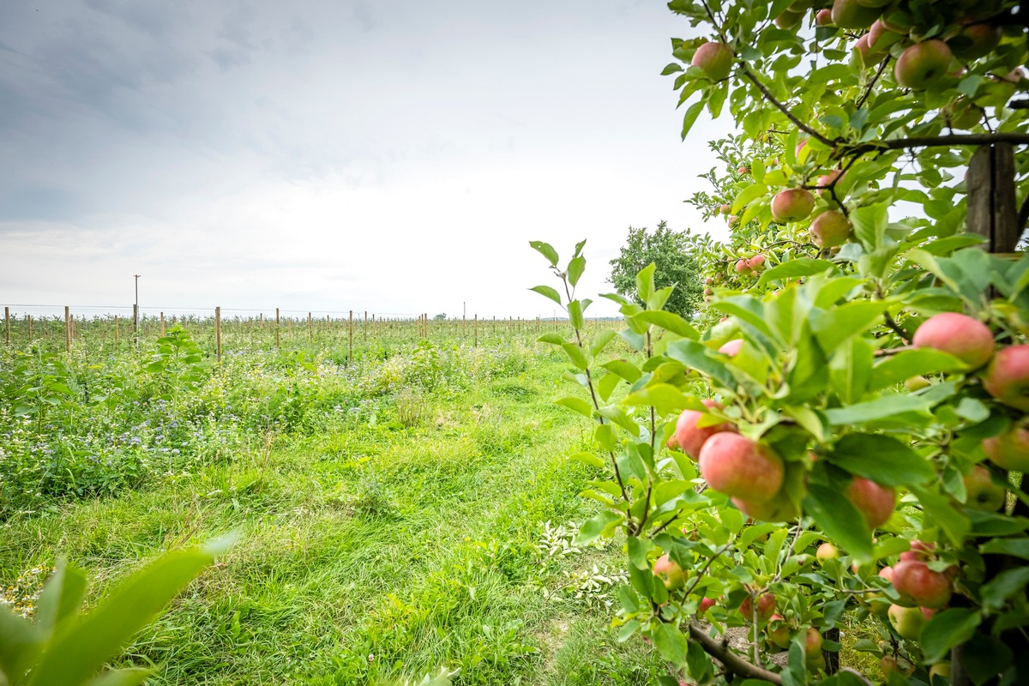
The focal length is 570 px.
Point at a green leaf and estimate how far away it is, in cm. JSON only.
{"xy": [881, 460], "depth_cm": 44.9}
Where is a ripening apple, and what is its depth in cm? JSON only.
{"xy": [741, 467], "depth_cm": 46.6}
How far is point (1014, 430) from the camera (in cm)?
47.0
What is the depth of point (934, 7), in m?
0.645
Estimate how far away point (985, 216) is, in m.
0.630
